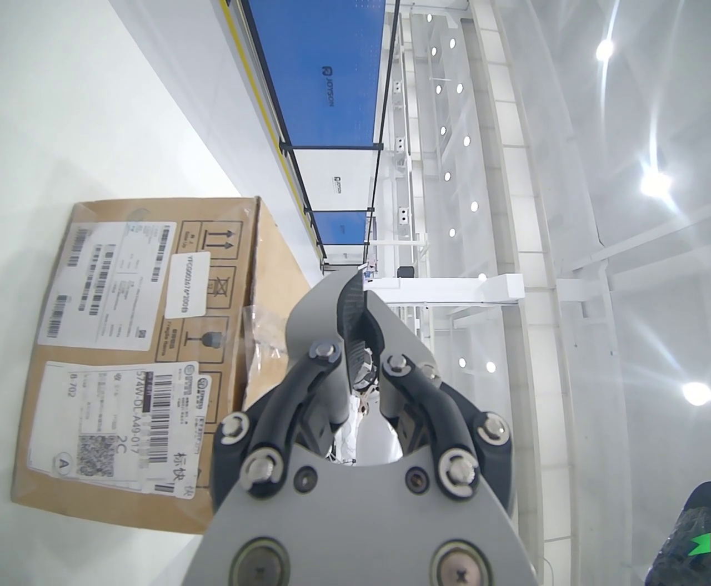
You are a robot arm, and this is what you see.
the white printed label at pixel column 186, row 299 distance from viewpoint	182 millimetres
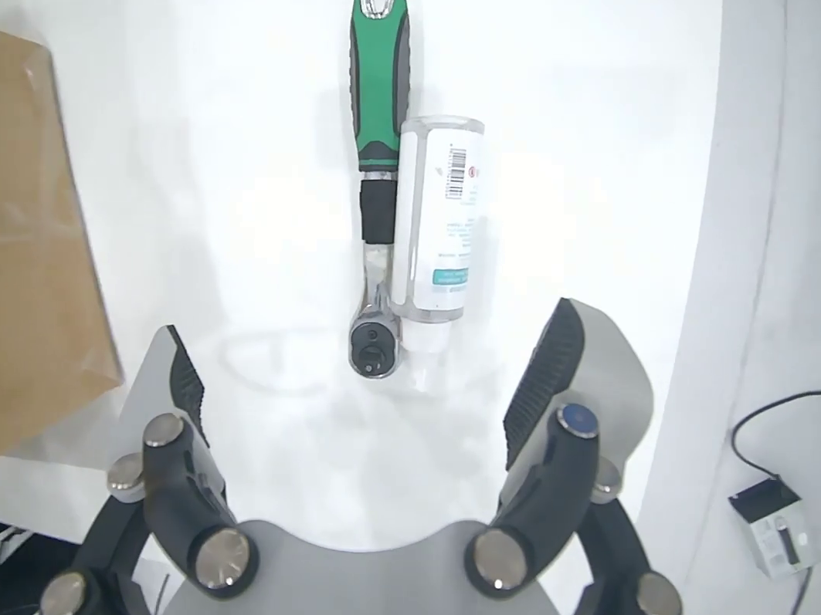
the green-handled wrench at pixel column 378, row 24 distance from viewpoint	162 millimetres
